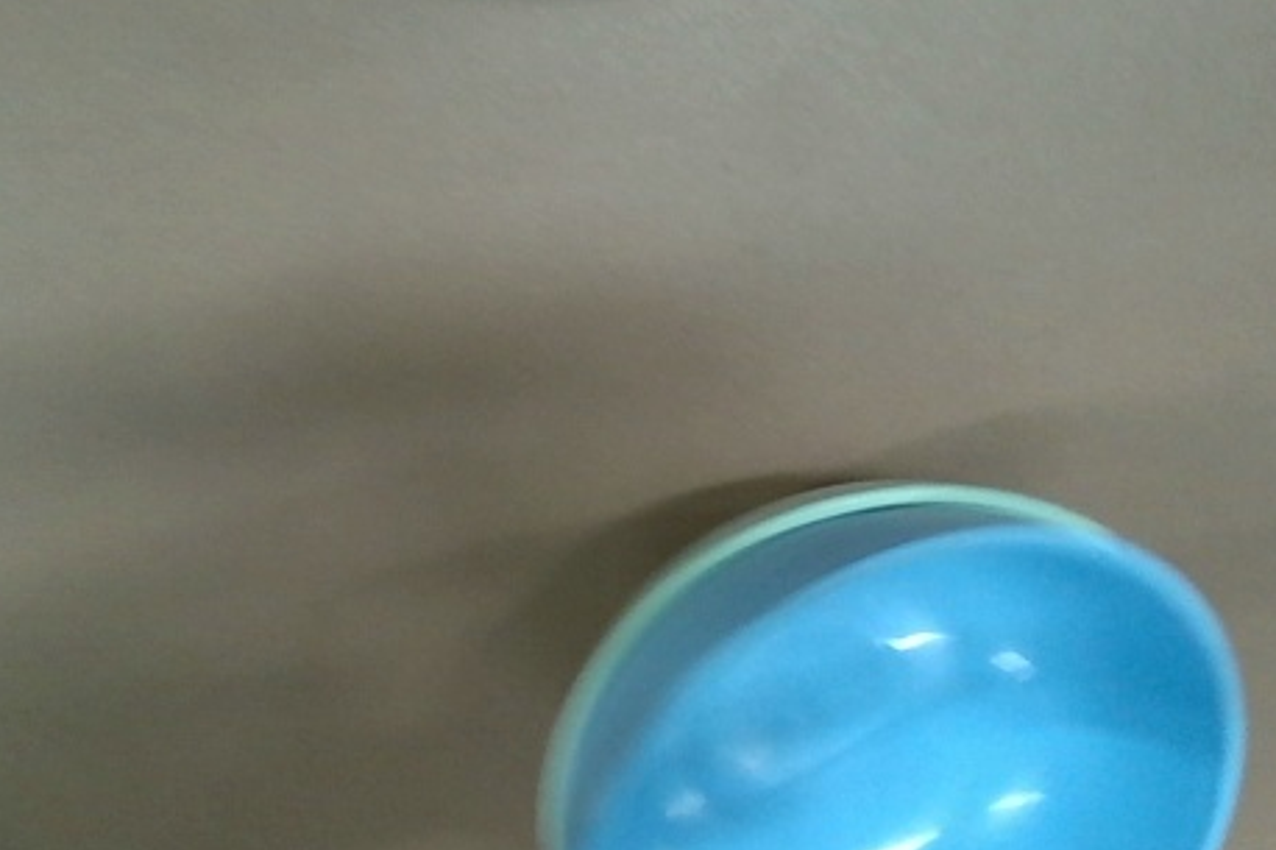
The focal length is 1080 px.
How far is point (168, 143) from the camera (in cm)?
21.2
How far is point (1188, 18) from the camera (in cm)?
20.8
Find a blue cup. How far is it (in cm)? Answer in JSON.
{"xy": [912, 728], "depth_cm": 24.1}
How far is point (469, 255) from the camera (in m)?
0.222
